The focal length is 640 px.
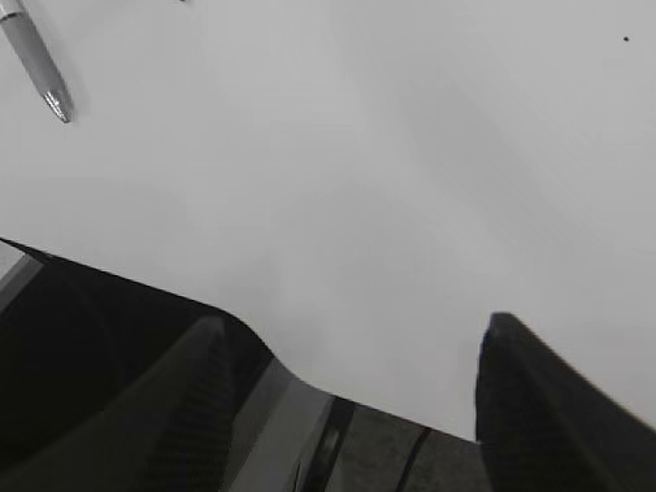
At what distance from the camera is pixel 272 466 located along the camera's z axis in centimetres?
79.9

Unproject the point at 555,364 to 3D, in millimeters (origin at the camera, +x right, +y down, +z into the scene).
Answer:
(34, 18, 97)

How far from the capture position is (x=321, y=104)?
30.3cm

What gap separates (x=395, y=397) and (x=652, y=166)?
168 millimetres

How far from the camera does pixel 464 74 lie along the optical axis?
0.290 m

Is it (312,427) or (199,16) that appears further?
(312,427)

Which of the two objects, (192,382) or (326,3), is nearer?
(192,382)

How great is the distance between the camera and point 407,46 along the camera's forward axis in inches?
11.47

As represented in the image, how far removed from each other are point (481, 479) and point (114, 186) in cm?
106.9

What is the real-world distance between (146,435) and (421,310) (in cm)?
24.7

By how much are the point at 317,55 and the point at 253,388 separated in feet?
1.877

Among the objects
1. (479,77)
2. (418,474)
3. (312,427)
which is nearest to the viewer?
(479,77)

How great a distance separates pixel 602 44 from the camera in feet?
0.916

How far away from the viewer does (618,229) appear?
0.296 m

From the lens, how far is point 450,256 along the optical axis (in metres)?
0.310

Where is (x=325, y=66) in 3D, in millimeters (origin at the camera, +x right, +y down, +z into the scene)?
(-1, -85, 299)

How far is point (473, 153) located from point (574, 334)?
101mm

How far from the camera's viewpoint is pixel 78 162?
1.070ft

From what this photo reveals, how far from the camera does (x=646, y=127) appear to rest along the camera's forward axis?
284 millimetres

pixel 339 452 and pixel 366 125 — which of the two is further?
pixel 339 452

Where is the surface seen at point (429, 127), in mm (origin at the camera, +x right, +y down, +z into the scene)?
(48, -56, 298)

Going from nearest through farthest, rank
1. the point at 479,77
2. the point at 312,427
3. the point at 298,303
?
the point at 479,77 → the point at 298,303 → the point at 312,427

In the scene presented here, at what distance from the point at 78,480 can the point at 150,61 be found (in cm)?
27.0
